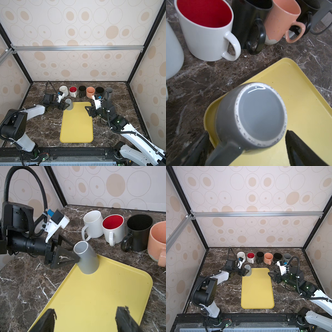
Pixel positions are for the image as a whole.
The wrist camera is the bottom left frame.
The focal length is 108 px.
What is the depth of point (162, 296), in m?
0.29
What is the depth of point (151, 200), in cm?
50.2
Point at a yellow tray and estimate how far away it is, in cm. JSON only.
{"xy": [90, 298], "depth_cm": 34.8}
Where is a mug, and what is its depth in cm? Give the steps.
Pixel: (87, 259)
Endpoints: (80, 241), (91, 273)
Size in the image = √((91 - 80)² + (273 - 241)²) = 34 px
Actual size ≈ 11.9 cm
Distance = focal length × actual size / size in the image = 108 × 11.9 / 34 = 37.8 cm
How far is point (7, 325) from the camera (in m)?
0.39
